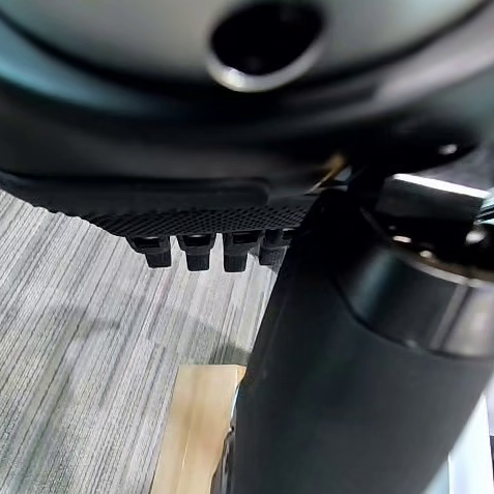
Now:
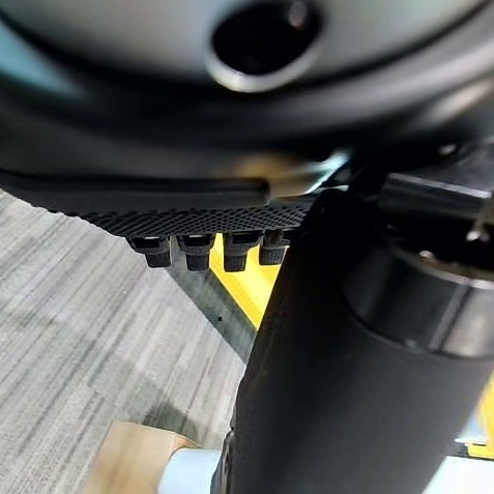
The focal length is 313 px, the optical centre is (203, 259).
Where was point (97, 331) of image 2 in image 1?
[143, 287]
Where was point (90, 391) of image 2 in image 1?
[151, 344]
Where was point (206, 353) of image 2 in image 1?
[259, 288]
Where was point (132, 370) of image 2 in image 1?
[186, 317]
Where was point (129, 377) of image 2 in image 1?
[185, 325]
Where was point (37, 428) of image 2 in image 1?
[111, 382]
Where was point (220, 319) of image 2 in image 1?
hidden
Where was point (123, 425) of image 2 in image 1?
[189, 368]
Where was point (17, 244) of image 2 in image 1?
[46, 220]
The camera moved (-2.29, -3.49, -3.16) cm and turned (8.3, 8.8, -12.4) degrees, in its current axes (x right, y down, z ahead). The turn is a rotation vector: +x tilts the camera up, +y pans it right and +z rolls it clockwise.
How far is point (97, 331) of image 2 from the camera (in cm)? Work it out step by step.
Match in image 1: (143, 287)
Lens distortion: small
With the camera's turn undone = (143, 287) rotated by (-8.3, -8.8, 12.4) degrees = (80, 316)
Disparity in x = 80 - 97 = -17 px
Pixels from centre = 80 - 203 = -123 px
Depth = (focal length * move right - pixels from centre * move ahead) / disparity = (313 * (-2.29) - (-123) * (-3.16)) / (-17) = (-716.77 - 388.68) / (-17) = -1105.45 / (-17) = 65.0 cm
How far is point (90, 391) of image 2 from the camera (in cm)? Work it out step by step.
Match in image 1: (151, 344)
Lens distortion: small
With the camera's turn undone = (151, 344) rotated by (-8.3, -8.8, 12.4) degrees = (72, 380)
Disparity in x = 72 - 90 = -18 px
Pixels from centre = 72 - 203 = -131 px
Depth = (focal length * move right - pixels from centre * move ahead) / disparity = (313 * (-2.29) - (-131) * (-3.16)) / (-18) = (-716.77 - 413.96) / (-18) = -1130.73 / (-18) = 62.8 cm
